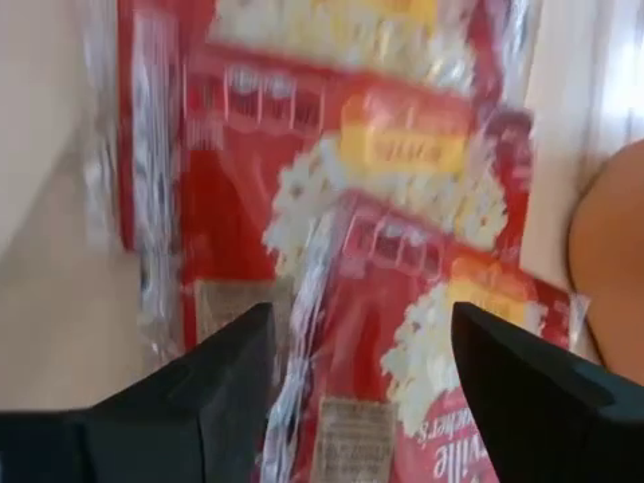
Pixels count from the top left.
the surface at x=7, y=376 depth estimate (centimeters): 10
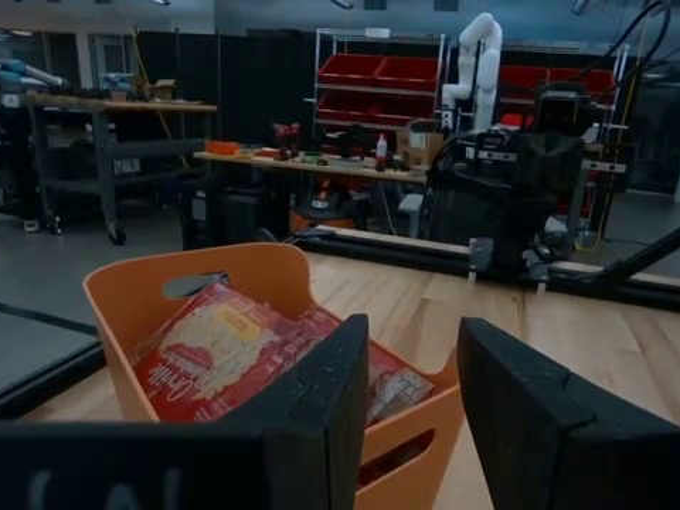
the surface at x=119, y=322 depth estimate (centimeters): 38
